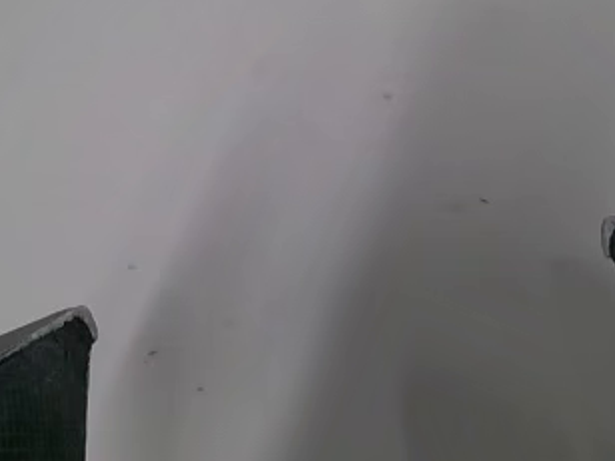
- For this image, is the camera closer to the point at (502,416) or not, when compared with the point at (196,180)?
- yes
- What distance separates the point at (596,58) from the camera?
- It's roughly 5.7 in from the lens.
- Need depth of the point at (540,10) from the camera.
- 6.1 in or so.
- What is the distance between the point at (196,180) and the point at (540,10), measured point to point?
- Roughly 2.9 in.
